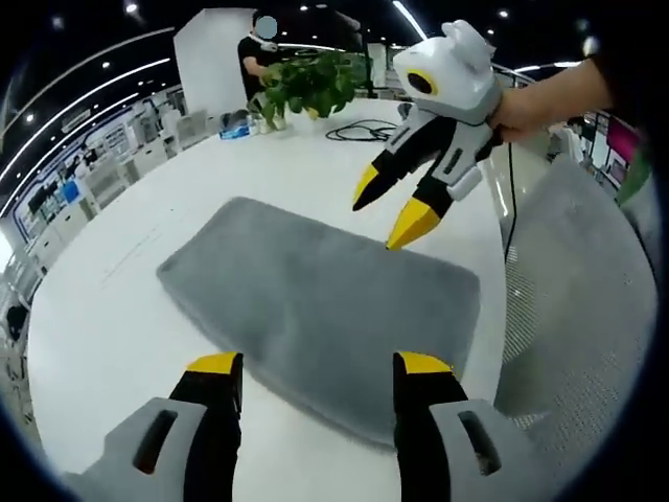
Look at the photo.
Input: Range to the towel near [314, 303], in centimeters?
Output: 21.2 cm
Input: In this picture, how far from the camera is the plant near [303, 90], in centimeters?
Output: 53.4 cm
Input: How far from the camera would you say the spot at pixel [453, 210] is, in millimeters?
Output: 305 mm
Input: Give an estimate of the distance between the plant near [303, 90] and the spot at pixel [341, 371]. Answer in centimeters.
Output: 70.2 cm
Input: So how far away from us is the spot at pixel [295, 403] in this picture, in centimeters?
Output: 14.6 cm
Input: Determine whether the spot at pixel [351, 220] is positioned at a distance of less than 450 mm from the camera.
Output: yes
